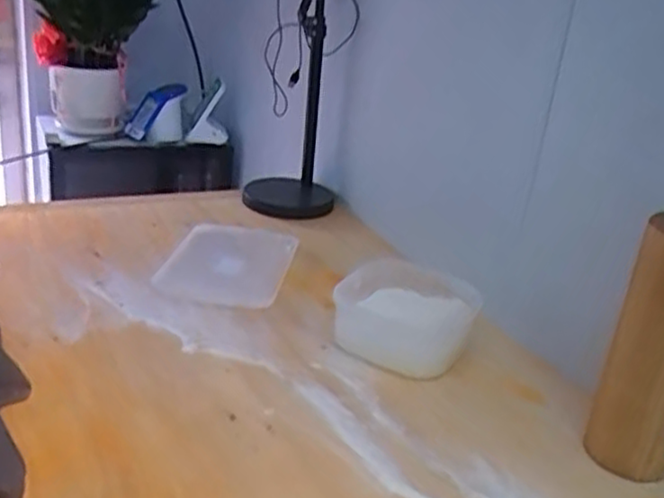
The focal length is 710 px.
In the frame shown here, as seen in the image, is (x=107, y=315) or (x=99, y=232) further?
(x=99, y=232)

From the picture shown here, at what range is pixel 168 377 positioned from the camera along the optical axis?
0.737 m

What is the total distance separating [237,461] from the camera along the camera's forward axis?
0.637 meters

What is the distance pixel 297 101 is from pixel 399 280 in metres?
0.454

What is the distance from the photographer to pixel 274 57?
1234mm

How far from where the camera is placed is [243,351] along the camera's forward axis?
0.804 meters

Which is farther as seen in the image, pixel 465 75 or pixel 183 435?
pixel 465 75

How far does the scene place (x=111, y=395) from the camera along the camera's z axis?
699 millimetres

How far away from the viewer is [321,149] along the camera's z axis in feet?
4.190

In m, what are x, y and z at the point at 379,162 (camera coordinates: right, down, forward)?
(0.082, -0.150, 1.225)

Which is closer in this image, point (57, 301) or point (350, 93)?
point (57, 301)

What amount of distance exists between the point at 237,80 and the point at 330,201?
443 millimetres

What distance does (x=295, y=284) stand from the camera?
0.967 meters

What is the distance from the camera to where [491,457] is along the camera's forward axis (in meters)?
0.681

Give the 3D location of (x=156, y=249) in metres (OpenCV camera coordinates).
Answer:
(-0.256, 0.001, 1.030)

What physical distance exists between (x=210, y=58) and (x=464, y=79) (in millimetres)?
856

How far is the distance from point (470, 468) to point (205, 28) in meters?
1.290

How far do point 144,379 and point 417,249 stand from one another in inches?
21.44

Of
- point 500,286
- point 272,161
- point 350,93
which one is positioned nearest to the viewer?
point 500,286

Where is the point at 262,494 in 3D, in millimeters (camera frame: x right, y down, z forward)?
(-59, 209, 601)

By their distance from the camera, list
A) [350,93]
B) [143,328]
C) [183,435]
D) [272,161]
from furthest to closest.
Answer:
[272,161]
[350,93]
[143,328]
[183,435]

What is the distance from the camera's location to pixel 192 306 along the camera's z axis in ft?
2.921

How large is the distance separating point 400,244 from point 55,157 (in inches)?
30.80
